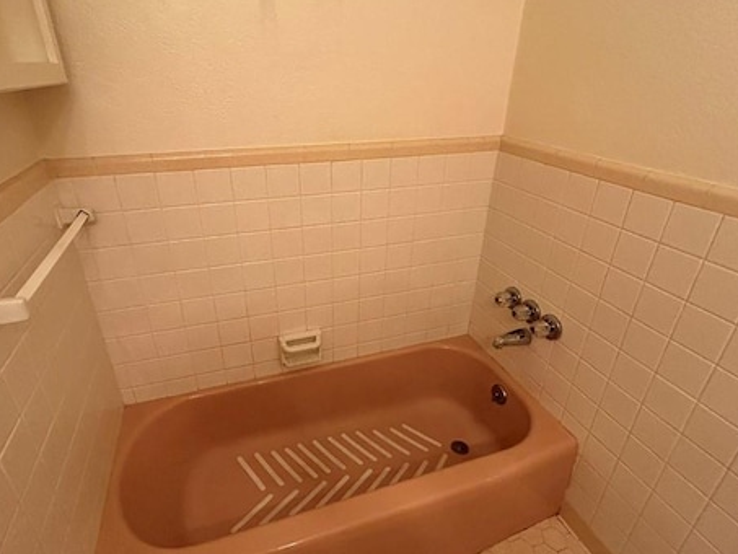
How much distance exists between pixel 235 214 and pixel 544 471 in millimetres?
1154

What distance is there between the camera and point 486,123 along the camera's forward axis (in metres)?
1.36

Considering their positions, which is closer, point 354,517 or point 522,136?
point 354,517

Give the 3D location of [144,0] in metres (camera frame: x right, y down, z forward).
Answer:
(-0.51, -0.62, 0.92)

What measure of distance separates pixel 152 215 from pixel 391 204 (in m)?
0.70

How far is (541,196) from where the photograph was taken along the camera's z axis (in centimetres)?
126

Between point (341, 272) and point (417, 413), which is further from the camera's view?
point (417, 413)

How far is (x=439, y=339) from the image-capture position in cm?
169

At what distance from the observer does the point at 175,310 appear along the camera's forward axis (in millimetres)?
1245

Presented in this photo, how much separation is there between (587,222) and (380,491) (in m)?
0.87

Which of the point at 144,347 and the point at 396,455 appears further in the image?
the point at 396,455

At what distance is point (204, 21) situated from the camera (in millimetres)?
977

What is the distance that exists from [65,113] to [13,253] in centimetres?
42

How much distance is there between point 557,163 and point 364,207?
0.56m

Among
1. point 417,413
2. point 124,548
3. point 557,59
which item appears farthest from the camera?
point 417,413

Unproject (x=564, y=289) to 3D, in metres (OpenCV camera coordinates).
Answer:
(0.54, 0.04, 1.22)

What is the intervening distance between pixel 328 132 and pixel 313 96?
0.10 m

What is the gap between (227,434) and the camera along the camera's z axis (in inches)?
57.3

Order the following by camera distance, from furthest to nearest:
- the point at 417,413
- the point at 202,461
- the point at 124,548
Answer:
the point at 417,413 > the point at 202,461 > the point at 124,548

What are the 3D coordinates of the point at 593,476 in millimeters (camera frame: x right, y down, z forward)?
(625, 560, 1214)

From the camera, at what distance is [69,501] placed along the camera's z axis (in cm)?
81

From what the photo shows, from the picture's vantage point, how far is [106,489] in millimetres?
1035

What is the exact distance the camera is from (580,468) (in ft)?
4.11
